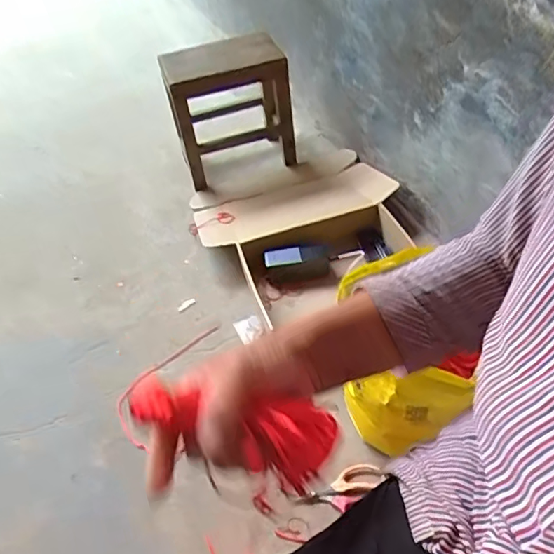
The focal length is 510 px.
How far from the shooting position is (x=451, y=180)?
96.9 cm

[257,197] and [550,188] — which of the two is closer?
[550,188]

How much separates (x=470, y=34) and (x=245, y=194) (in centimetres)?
60.2

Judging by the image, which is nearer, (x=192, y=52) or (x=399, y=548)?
(x=399, y=548)

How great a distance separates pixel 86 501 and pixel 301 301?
506mm

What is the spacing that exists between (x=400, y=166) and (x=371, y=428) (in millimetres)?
578

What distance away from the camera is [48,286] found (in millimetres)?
1071

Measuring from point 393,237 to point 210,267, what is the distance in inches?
15.58

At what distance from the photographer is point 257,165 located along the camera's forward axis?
4.156 feet

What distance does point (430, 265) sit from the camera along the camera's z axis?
0.43 m

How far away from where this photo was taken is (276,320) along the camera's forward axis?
3.283 ft

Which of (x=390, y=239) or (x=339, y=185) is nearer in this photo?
(x=390, y=239)

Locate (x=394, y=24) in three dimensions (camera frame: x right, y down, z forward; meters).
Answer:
(0.221, -0.474, 0.966)

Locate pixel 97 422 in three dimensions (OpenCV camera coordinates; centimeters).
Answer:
(-30.6, 24.7, 87.3)

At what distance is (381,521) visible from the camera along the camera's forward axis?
35.5 cm

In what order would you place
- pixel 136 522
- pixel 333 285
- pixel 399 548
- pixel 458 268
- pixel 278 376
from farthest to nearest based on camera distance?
pixel 333 285 → pixel 136 522 → pixel 458 268 → pixel 278 376 → pixel 399 548

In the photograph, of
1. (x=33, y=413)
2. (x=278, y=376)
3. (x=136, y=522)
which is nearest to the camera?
(x=278, y=376)

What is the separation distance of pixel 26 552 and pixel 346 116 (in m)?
1.11

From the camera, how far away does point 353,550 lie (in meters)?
0.34

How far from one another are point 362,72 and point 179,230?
0.56 metres

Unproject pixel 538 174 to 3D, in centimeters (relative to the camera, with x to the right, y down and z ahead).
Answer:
(18.1, -7.1, 35.6)

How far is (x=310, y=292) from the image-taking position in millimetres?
1018

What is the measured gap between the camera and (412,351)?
16.90 inches
